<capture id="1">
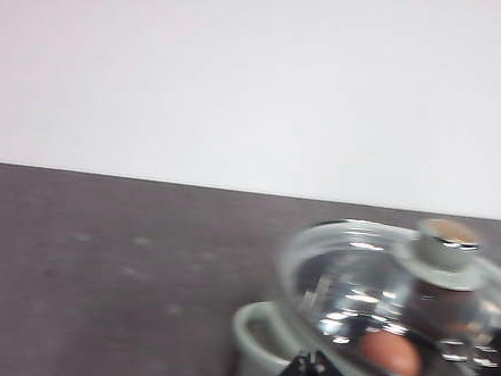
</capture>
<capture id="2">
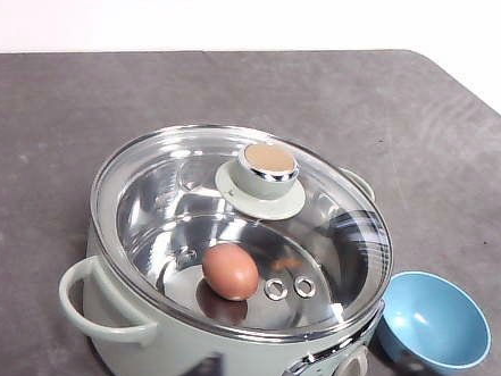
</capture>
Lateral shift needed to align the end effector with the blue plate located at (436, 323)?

right 13.7 centimeters

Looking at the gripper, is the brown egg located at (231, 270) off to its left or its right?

left

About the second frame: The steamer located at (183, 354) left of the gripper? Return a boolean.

true

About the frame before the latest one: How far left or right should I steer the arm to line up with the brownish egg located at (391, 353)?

right 6.6 centimeters

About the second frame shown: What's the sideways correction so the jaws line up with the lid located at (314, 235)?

right 0.4 centimeters

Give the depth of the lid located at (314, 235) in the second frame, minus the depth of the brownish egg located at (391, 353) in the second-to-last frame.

10.1 centimeters

